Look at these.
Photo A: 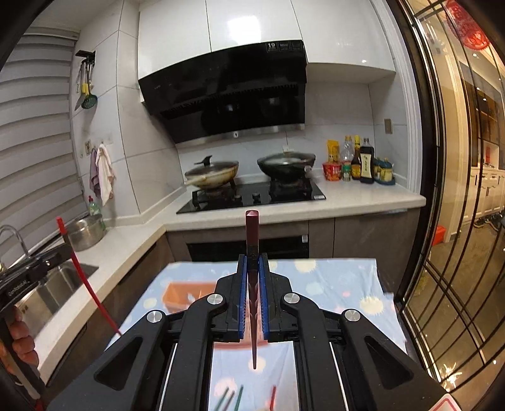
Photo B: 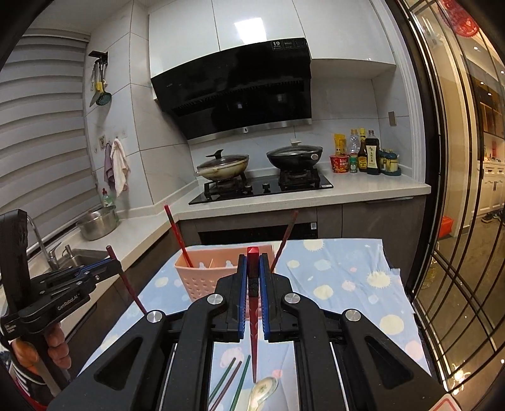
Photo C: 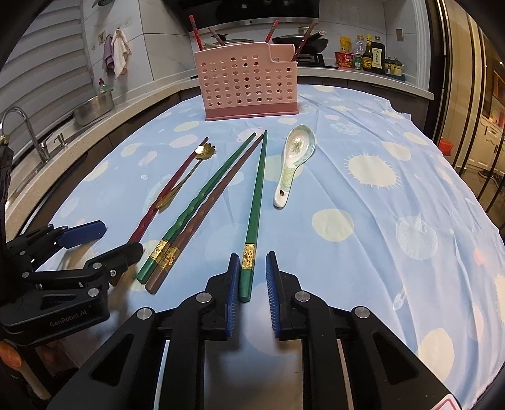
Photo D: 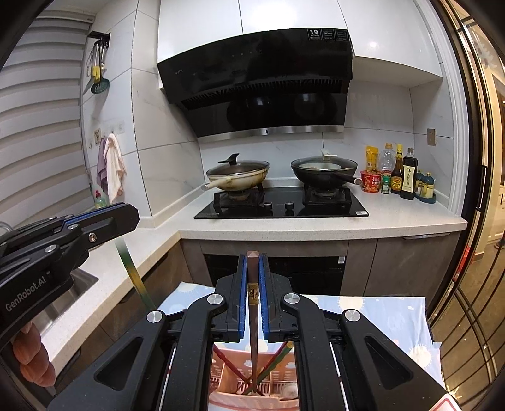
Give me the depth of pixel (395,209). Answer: Approximately 0.707 m.
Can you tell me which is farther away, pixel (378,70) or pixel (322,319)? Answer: Pixel (378,70), it's more distant.
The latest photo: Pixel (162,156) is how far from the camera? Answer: Roughly 0.861 m.
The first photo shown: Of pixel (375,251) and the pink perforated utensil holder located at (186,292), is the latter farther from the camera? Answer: No
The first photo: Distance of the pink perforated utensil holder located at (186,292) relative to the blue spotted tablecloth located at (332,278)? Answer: It comes to 0.372 m.
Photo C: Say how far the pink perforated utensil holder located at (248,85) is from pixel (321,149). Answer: My estimate is 0.192 m.
